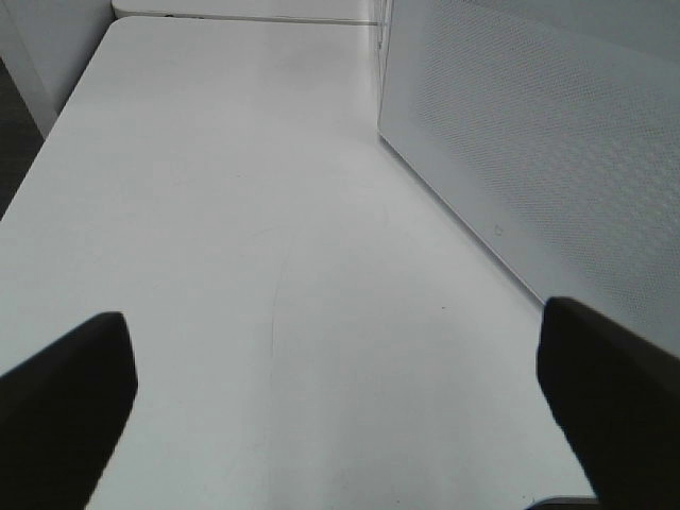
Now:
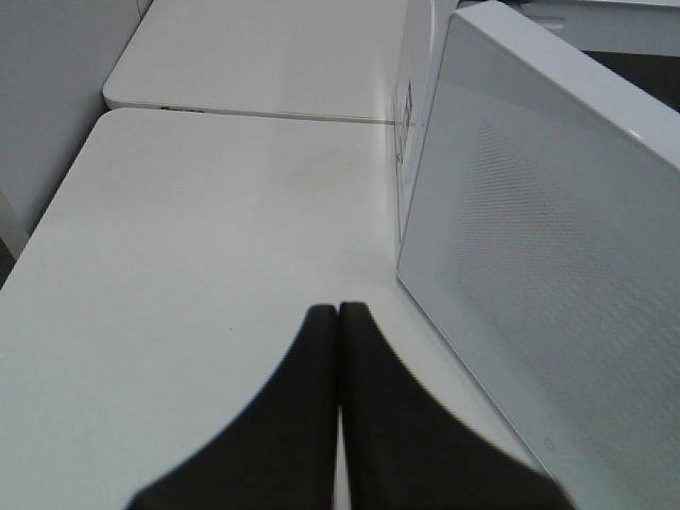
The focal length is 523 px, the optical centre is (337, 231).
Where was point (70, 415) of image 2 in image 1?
[108, 235]
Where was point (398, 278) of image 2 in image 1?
[380, 135]
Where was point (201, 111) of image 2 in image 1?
[202, 17]
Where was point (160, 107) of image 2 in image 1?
[165, 15]
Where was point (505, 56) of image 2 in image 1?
out of view
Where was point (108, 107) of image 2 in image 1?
[117, 17]
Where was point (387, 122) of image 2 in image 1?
[370, 23]
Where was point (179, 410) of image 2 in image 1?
[198, 230]
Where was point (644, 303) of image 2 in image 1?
[556, 67]
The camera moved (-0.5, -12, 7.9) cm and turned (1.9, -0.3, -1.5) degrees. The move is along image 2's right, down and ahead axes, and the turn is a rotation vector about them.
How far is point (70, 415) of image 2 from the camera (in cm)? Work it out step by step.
Match in image 1: (108, 235)
Lens distortion: small
With the camera's turn undone = (108, 235) rotated by (-1.9, 0.3, 1.5) degrees = (111, 246)
Disparity in y = 246 - 415 = -169 px
Pixels from centre = 246 - 231 = 15 px
Depth = (focal length * move down - pixels from centre * move ahead) / disparity = (523 * (-12) - 15 * 7.9) / (-169) = (-6276 - 118.5) / (-169) = -6394.5 / (-169) = 37.8 cm
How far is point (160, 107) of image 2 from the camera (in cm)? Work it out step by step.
Match in image 1: (165, 15)
Lens distortion: small
With the camera's turn undone = (165, 15) rotated by (-1.9, 0.3, 1.5) degrees = (176, 31)
Disparity in y = 31 - 107 = -76 px
Pixels from centre = 31 - 231 = -200 px
Depth = (focal length * move down - pixels from centre * move ahead) / disparity = (523 * (-12) - (-200) * 7.9) / (-76) = (-6276 - (-1580)) / (-76) = -4696 / (-76) = 61.8 cm
